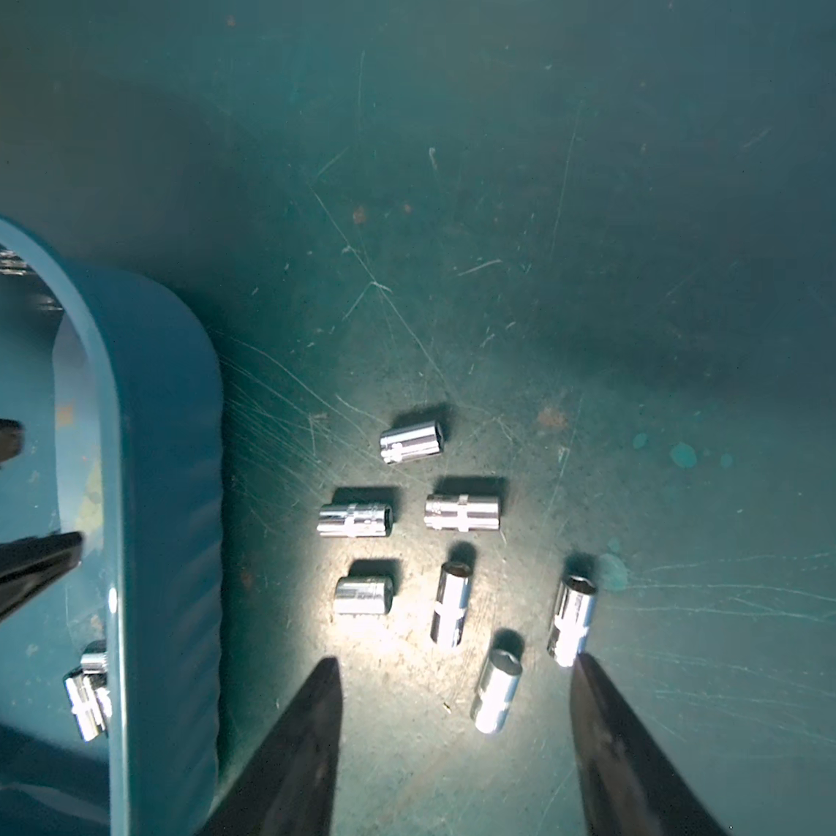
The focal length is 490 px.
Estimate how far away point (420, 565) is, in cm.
18.6
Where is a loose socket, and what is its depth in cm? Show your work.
Position in the image: (463, 513)
Edges: (425, 513), (499, 513)
Size in the image = 499 − 425 = 74 px
Actual size ≈ 2.6 cm
Depth = focal length × actual size ÷ size in the image = 490 × 2.6 ÷ 74 = 17.2 cm
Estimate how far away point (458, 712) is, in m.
0.191
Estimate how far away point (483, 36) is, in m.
0.161
